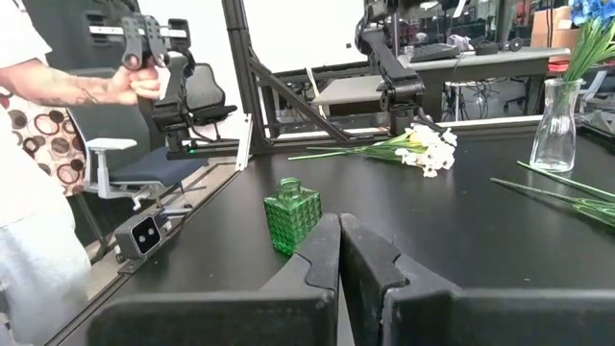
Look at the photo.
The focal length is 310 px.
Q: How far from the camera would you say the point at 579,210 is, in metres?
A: 0.391m
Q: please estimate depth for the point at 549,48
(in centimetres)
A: 99.0cm
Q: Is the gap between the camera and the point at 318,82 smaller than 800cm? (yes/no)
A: yes
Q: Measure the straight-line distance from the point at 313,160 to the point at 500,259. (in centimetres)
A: 45.2cm
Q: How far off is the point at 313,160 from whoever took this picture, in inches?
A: 28.4in
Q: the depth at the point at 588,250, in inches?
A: 13.0in
